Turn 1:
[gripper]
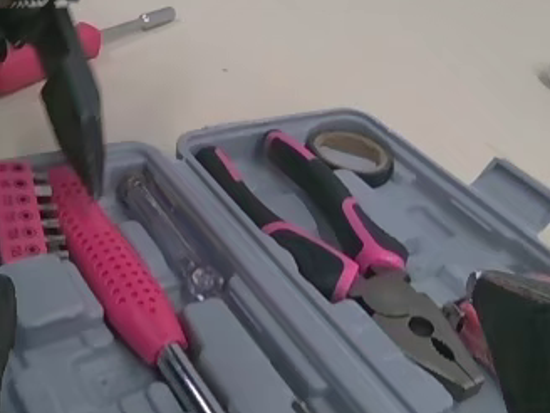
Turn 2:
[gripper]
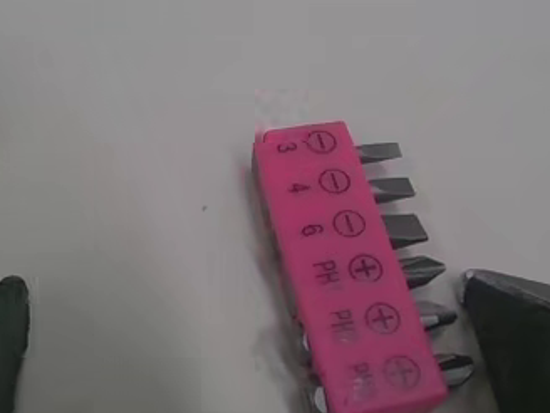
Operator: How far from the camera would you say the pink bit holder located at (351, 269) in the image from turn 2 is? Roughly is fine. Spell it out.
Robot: Nine centimetres.
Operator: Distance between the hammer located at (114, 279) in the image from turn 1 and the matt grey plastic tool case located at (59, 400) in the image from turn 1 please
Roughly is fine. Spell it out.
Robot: Five centimetres.
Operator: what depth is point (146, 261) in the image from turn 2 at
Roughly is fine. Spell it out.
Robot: Ten centimetres.
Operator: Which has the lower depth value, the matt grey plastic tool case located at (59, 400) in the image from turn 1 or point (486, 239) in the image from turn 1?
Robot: The matt grey plastic tool case located at (59, 400) in the image from turn 1.
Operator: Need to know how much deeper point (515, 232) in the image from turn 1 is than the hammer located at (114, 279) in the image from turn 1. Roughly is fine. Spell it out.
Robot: Seven centimetres.
